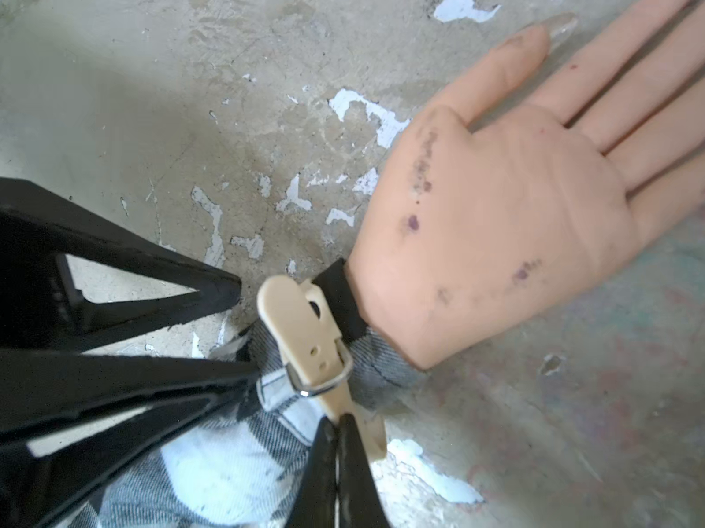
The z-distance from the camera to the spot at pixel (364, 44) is 0.17 m.
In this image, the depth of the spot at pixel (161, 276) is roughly 0.11 m.
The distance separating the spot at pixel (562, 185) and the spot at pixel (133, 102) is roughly 0.28 m.
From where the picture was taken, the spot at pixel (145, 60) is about 0.22 m away.
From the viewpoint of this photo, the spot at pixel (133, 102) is 0.22 m away.
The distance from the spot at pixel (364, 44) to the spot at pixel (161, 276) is 0.16 m.
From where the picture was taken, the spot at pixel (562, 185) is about 0.11 m away.
